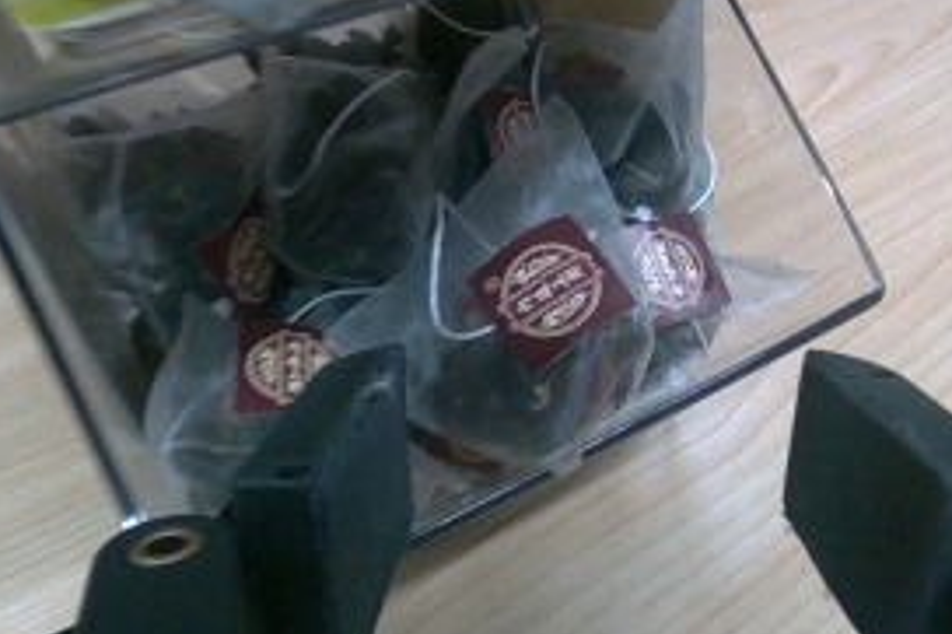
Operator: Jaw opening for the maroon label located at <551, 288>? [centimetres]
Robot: 1.9 cm
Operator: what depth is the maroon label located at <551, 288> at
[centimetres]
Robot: 11.8 cm
